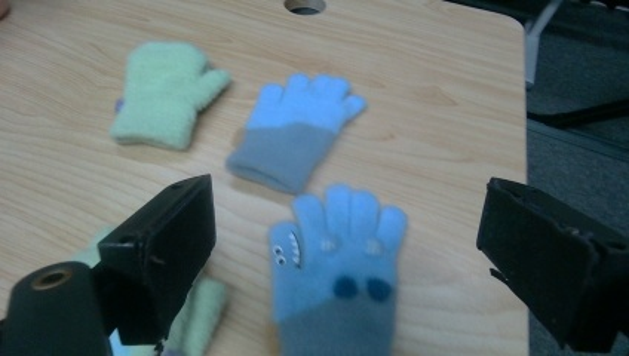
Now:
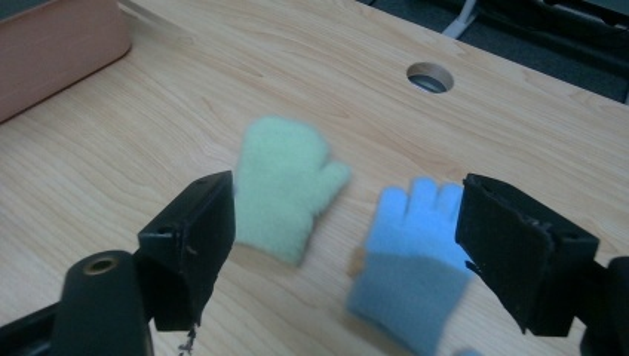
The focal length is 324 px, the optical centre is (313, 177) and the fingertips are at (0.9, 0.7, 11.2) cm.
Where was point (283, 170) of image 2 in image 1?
[166, 79]
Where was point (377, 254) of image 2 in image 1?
[256, 130]
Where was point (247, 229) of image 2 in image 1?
[133, 124]
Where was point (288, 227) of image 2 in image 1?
[172, 118]
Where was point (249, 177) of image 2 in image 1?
[136, 89]
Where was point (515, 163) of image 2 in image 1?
[377, 56]
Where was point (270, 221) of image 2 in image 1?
[155, 116]
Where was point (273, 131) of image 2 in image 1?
[154, 51]
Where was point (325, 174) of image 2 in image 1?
[206, 78]
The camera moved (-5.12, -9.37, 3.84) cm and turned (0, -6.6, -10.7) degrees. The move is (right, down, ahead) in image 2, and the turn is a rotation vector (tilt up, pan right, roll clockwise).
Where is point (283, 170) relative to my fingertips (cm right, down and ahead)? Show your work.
Match in image 1: (166, 79)
Lens distortion: small
Without the rotation = (166, 79) rotated by (0, 6.6, 10.7) degrees = (228, 62)
Parallax in y = 62 - 170 = -108 px
Pixels from centre = 62 - 177 = -115 px
Depth = (focal length * move down - pixels from centre * move ahead) / parallax = (324 * (-9.37) - (-115) * 3.84) / (-108) = (-3035.88 - (-441.6)) / (-108) = -2594.28 / (-108) = 24.0 cm
Right of the camera = (x - centre x) * depth / focal length = (283 - 313) * 24.0 / 324 = -2.2 cm
Down from the camera = (y - centre y) * depth / focal length = (170 - 177) * 24.0 / 324 = -0.5 cm
Offset = (right, down, depth) - fingertips = (-2.2, -0.5, 24.0) - (0.9, 0.7, 11.2) = (-3.1, -1.2, 12.8) cm
Between the fingers? no
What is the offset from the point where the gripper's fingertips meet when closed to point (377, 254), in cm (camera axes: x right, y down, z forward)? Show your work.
Match in image 1: (256, 130)
Lens distortion: small
Without the rotation = (256, 130) rotated by (0, 6.6, 10.7) degrees = (303, 124)
Parallax in y = 124 - 254 = -130 px
Pixels from centre = 124 - 177 = -53 px
Depth = (focal length * move down - pixels from centre * move ahead) / parallax = (324 * (-9.37) - (-53) * 3.84) / (-130) = (-3035.88 - (-203.52)) / (-130) = -2832.36 / (-130) = 21.8 cm
Right of the camera = (x - centre x) * depth / focal length = (377 - 313) * 21.8 / 324 = 4.3 cm
Down from the camera = (y - centre y) * depth / focal length = (254 - 177) * 21.8 / 324 = 5.2 cm
Offset = (right, down, depth) - fingertips = (4.3, 5.2, 21.8) - (0.9, 0.7, 11.2) = (3.4, 4.5, 10.6) cm
Between the fingers? no
